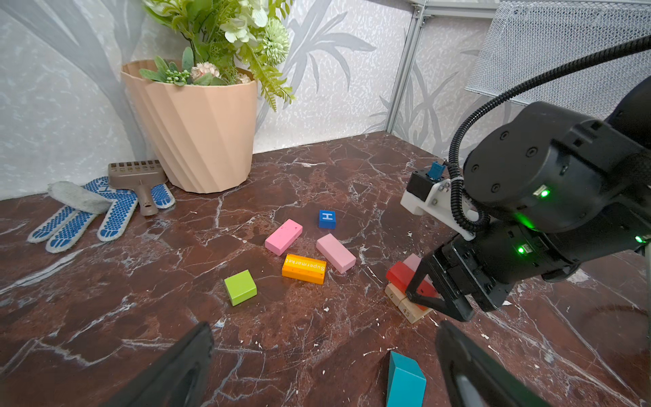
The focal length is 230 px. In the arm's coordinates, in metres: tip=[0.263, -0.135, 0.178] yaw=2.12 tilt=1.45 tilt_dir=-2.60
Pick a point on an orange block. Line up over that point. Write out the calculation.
Orange block: pixel (306, 269)
Going straight down, the gripper lands: below the image
Offset right in the image ≈ -0.006 m
Offset up in the image ≈ 0.162 m
Image right, in the arm's axes = (cos(yaw), sin(yaw)) = (cos(2.12), sin(2.12)) = (-0.522, 0.853)
Image up, in the arm's axes = (-sin(yaw), cos(yaw)) = (-0.853, -0.522)
Move = offset right × image right + offset up × image up = -0.006 × (-0.522, 0.853) + 0.162 × (-0.853, -0.522) = (-0.135, -0.090) m
Goal = tip + move = (0.263, -0.135) + (-0.135, -0.090) = (0.128, -0.225) m
Distance to move = √((-0.135)² + (-0.090)²) = 0.162 m
Lined up already (within 0.02 m)? 0.162 ≥ 0.02, so no
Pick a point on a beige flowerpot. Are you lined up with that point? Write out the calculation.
Beige flowerpot: pixel (197, 122)
Going straight down, the gripper lands: below the image
Offset right in the image ≈ -0.185 m
Offset up in the image ≈ 0.297 m
Image right, in the arm's axes = (cos(yaw), sin(yaw)) = (cos(2.12), sin(2.12)) = (-0.522, 0.853)
Image up, in the arm's axes = (-sin(yaw), cos(yaw)) = (-0.853, -0.522)
Move = offset right × image right + offset up × image up = -0.185 × (-0.522, 0.853) + 0.297 × (-0.853, -0.522) = (-0.157, -0.313) m
Goal = tip + move = (0.263, -0.135) + (-0.157, -0.313) = (0.106, -0.448) m
Distance to move = √((-0.157)² + (-0.313)²) = 0.350 m
Lined up (within 0.02 m)? 0.350 ≥ 0.02, so no
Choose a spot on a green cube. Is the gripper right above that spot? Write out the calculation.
Green cube: pixel (240, 286)
Going straight down, the gripper lands: below the image
Offset right in the image ≈ -0.084 m
Offset up in the image ≈ 0.131 m
Image right, in the arm's axes = (cos(yaw), sin(yaw)) = (cos(2.12), sin(2.12)) = (-0.522, 0.853)
Image up, in the arm's axes = (-sin(yaw), cos(yaw)) = (-0.853, -0.522)
Move = offset right × image right + offset up × image up = -0.084 × (-0.522, 0.853) + 0.131 × (-0.853, -0.522) = (-0.068, -0.140) m
Goal = tip + move = (0.263, -0.135) + (-0.068, -0.140) = (0.195, -0.275) m
Distance to move = √((-0.068)² + (-0.140)²) = 0.156 m
Lined up (within 0.02 m)? 0.156 ≥ 0.02, so no
